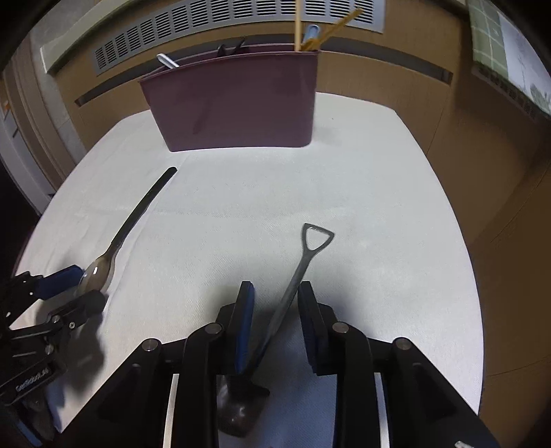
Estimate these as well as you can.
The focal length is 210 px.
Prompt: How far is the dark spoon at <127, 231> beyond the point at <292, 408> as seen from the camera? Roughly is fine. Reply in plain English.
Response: Depth difference is 8 cm.

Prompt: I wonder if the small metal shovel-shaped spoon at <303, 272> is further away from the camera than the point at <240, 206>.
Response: No

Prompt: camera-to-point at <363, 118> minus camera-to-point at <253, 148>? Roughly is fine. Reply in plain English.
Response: It's 4 cm deeper.

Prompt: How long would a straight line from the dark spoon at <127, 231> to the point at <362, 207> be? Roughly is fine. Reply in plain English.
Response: They're about 21 cm apart.

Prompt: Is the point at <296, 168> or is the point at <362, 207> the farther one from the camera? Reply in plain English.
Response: That would be the point at <296, 168>.

